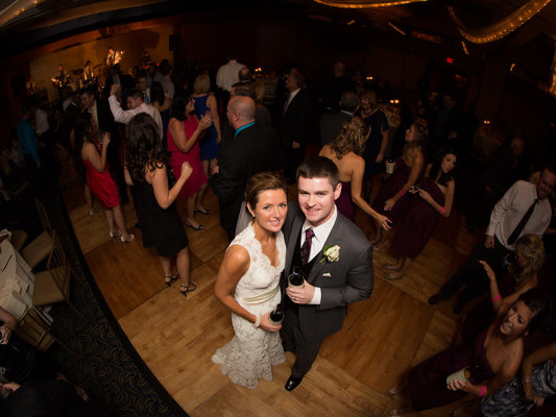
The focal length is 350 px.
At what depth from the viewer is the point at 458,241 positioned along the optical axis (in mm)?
4622

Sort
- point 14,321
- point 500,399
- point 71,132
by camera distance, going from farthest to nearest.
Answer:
point 71,132 > point 14,321 > point 500,399

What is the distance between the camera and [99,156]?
362 cm

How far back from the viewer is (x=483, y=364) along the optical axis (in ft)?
7.03

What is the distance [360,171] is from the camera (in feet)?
10.5

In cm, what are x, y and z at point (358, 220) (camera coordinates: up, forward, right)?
(-16, 478, 109)

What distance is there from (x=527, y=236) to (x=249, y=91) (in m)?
3.05

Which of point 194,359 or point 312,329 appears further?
point 194,359

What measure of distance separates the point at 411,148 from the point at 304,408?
2550 mm

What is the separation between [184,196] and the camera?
4200 mm

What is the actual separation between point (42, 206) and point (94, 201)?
1.42 metres

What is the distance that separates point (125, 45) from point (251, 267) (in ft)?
27.0

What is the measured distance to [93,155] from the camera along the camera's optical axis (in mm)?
3538

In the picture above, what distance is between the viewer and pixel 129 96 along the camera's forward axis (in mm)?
3901

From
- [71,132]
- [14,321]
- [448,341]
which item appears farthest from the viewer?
[71,132]

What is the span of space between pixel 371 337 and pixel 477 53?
6534 millimetres

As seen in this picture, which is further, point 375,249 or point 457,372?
point 375,249

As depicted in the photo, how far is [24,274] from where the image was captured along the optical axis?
3.25 meters

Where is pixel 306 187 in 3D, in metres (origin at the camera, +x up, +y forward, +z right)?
(0.12, 2.00, 0.16)

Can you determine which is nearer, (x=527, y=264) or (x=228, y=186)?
(x=527, y=264)

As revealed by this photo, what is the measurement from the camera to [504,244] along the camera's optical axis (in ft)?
10.6

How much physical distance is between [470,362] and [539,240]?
1.04m

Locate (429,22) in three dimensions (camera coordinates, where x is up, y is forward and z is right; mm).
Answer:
(3739, 7062, 3040)
